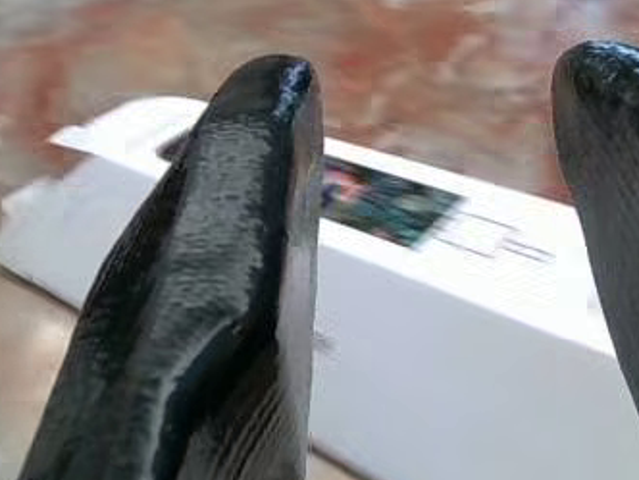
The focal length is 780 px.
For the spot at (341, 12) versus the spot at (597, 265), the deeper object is the spot at (341, 12).
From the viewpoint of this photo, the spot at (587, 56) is 90 mm away.
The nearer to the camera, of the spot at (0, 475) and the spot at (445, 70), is the spot at (0, 475).
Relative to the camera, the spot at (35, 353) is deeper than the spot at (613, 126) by 212 mm.
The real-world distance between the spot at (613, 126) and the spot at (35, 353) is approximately 254 mm.
